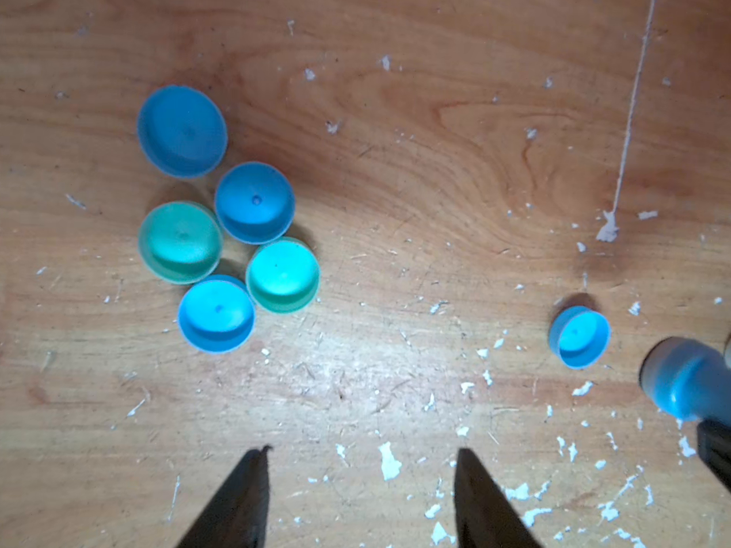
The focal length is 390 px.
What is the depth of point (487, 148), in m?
0.15
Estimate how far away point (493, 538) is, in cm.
6.7
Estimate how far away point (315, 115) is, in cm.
13.6
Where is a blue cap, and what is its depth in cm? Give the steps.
Location: (179, 127)
Opposite edges: (137, 132), (227, 132)
Apparent size = 227 - 137 = 90 px
Actual size: about 2.7 cm
Distance from the camera = focal length * actual size / apparent size = 390 * 2.7 / 90 = 11.7 cm
